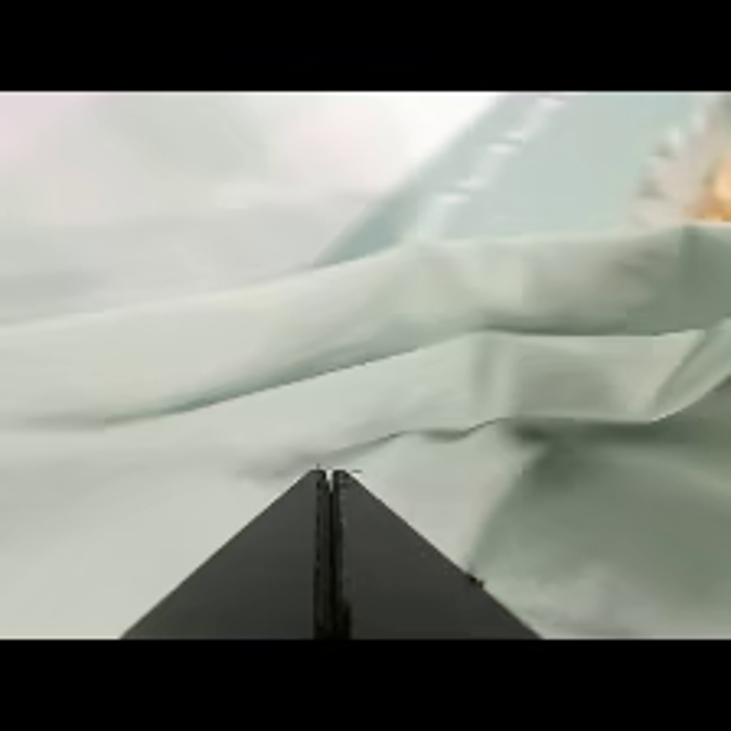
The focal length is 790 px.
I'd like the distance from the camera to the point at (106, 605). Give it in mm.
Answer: It's roughly 260 mm from the lens.
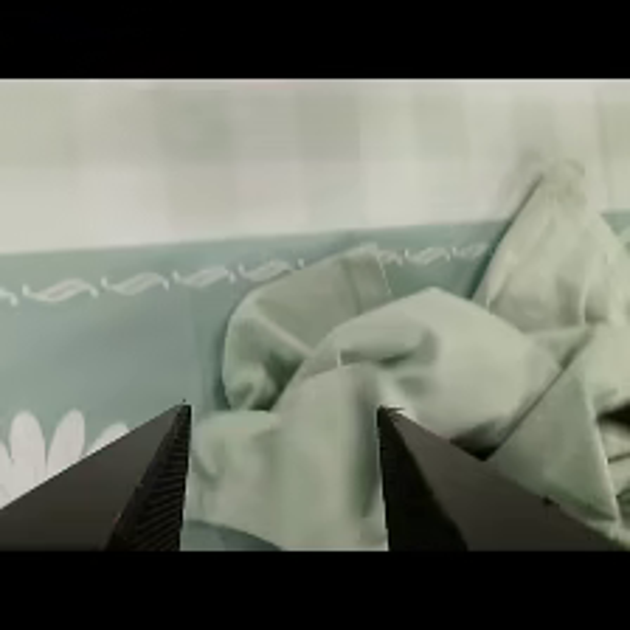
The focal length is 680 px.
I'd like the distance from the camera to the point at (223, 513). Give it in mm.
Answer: It's roughly 320 mm from the lens.
